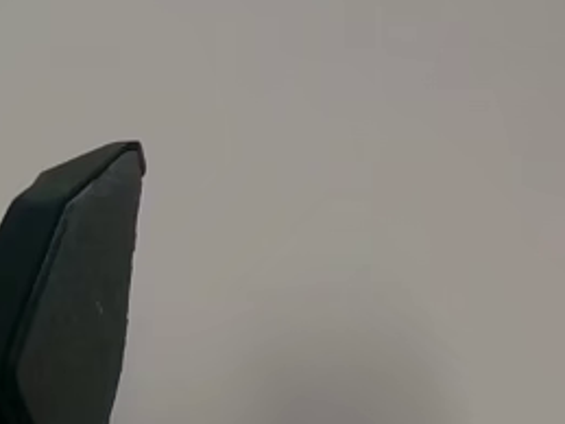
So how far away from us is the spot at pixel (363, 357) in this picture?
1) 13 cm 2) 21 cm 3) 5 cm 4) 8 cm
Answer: 2
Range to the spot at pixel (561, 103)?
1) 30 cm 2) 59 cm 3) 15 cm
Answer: 1
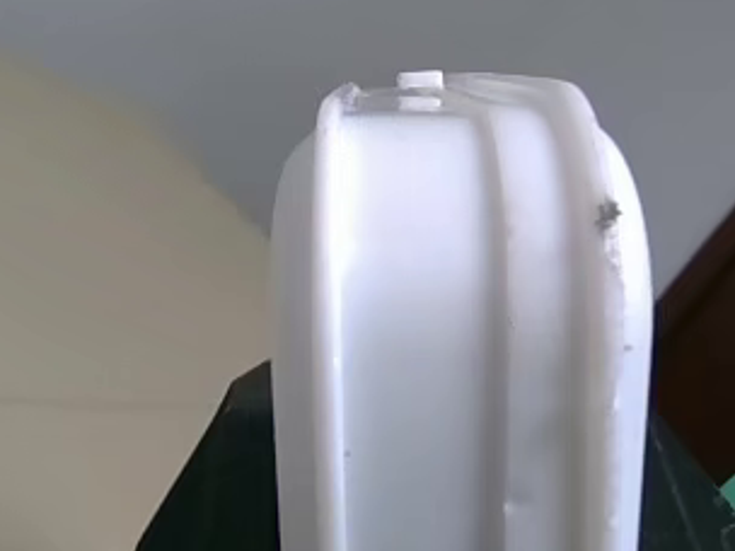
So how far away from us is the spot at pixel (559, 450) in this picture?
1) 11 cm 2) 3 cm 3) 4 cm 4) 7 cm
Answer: 4
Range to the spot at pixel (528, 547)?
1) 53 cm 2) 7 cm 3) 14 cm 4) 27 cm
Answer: 2
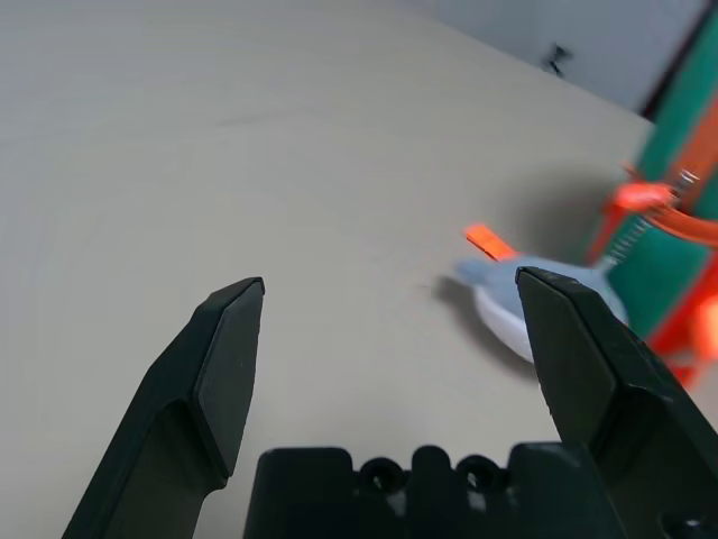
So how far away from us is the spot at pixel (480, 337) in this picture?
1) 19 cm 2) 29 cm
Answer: 2
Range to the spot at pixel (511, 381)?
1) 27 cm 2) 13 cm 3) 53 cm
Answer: 1
